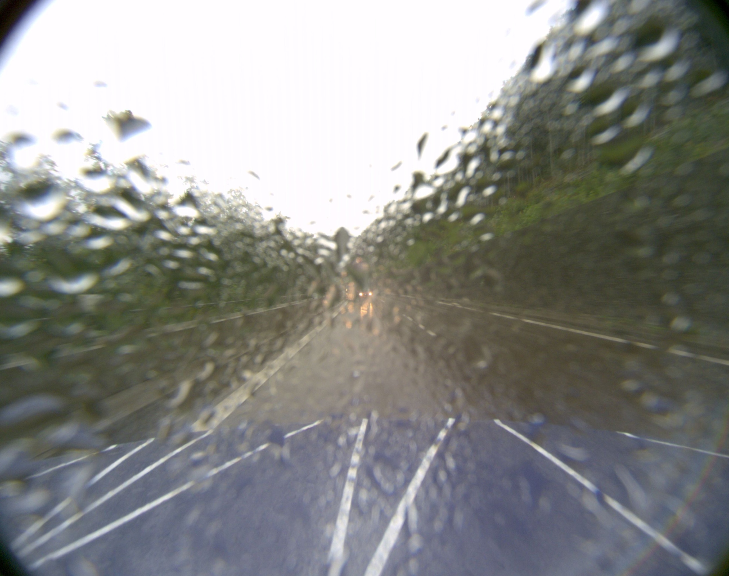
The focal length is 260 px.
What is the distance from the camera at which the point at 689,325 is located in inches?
238

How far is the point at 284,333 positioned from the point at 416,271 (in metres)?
34.4

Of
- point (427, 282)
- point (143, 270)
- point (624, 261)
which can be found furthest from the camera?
point (427, 282)

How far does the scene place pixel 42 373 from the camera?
2832mm

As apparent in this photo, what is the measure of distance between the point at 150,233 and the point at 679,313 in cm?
3035

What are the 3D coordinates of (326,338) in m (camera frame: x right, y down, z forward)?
(-1.23, 1.50, 8.00)

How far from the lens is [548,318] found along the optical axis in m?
10.6

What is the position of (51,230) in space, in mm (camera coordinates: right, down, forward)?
(-22263, -4268, 18094)

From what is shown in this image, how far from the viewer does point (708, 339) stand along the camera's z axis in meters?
5.67

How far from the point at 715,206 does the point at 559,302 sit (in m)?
4.83

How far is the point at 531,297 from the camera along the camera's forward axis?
39.9 ft

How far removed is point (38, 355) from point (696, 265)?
19.5 metres

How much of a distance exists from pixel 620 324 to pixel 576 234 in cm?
452

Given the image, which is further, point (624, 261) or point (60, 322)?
point (60, 322)

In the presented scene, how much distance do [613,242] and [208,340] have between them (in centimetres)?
1260

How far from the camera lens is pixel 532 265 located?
1280cm

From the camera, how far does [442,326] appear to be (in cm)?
1034

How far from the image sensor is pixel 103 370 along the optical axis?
11.2 feet

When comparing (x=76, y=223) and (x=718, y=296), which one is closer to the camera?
(x=718, y=296)

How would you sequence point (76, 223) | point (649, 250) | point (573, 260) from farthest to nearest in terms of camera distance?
point (76, 223) > point (573, 260) > point (649, 250)

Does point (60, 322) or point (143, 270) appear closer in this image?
point (60, 322)

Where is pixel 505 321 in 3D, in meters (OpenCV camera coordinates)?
(6.07, 1.31, 11.12)

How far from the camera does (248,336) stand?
749 centimetres
